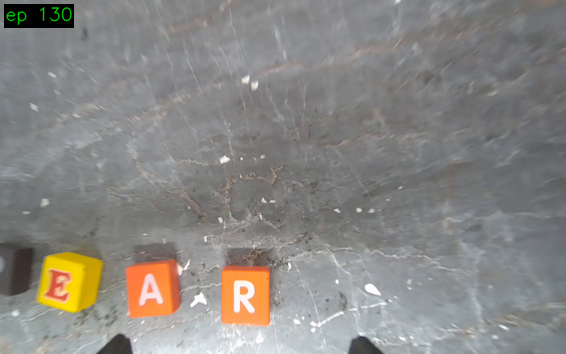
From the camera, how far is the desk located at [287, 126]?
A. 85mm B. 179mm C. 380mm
B.
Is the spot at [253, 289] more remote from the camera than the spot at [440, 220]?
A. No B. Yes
A.
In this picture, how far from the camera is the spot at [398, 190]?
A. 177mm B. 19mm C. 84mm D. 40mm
A.
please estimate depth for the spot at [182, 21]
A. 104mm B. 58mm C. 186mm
C.
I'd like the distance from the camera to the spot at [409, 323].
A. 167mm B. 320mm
A.
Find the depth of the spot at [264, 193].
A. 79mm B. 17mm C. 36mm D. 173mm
D.
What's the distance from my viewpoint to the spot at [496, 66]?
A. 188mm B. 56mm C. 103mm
A.
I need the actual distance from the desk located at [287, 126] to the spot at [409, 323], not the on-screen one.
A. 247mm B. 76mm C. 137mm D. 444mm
C.
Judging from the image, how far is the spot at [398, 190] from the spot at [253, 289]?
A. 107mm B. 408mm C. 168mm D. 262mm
A.
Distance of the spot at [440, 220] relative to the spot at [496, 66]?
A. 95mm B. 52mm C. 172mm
A.
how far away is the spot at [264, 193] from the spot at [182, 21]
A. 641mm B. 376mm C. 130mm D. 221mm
C.
